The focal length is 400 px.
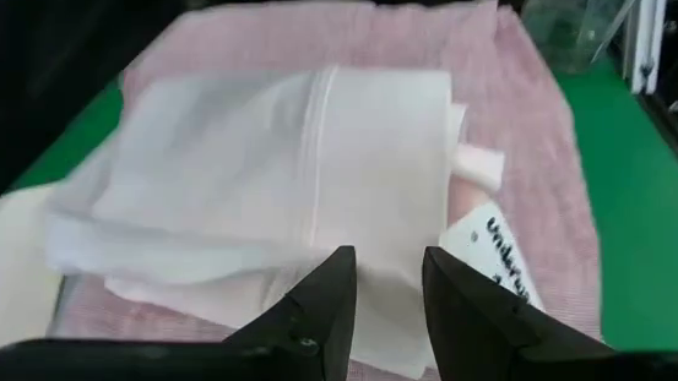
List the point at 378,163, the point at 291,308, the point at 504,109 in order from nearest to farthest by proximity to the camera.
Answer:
the point at 291,308 → the point at 378,163 → the point at 504,109

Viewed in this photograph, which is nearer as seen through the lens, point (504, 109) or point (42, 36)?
point (42, 36)

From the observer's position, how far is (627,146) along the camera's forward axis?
29.6 centimetres

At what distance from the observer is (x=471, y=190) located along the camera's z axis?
119 mm

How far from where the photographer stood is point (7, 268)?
0.251 metres

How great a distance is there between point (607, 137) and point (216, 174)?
1.008 feet

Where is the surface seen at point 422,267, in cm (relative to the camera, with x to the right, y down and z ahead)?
(2.3, 2.1, 10.7)

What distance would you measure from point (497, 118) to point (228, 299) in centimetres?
14.1

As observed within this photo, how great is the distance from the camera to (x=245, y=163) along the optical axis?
11.9cm

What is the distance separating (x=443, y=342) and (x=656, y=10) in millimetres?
364

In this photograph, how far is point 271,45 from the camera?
0.220 metres

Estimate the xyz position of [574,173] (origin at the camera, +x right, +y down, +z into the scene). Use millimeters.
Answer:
(102, -7, 170)

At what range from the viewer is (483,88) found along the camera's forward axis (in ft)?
0.631

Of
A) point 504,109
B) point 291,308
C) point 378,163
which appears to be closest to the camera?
point 291,308

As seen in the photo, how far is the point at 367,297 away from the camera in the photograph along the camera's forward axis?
10.5 centimetres

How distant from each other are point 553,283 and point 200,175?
4.92 inches

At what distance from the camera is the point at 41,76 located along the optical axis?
7.5cm

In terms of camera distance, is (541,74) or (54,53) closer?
(54,53)

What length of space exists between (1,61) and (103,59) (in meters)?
0.016

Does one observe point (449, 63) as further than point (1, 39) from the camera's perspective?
Yes

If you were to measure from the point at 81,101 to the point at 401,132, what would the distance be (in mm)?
82

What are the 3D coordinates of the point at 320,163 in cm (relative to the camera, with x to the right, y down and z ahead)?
(-0.5, -0.8, 11.7)

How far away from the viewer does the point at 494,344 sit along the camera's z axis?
0.063 meters
